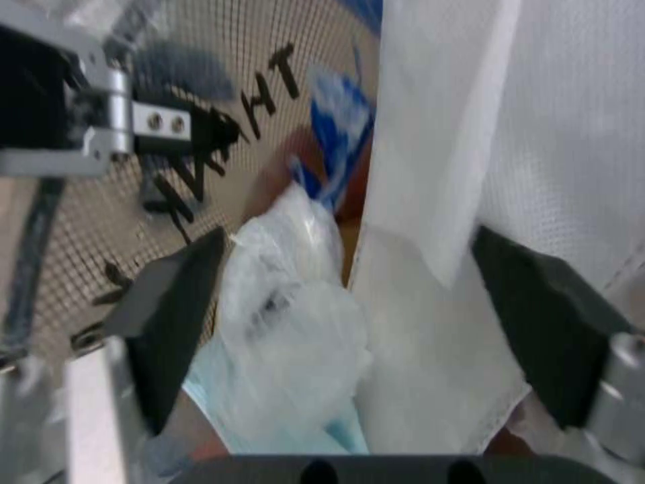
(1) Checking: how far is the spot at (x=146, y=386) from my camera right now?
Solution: About 7.8 cm
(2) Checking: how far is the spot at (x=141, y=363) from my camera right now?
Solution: About 7.6 cm
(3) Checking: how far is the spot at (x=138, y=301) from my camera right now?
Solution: About 8.4 cm
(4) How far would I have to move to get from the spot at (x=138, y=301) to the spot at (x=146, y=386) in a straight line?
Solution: About 1.7 cm
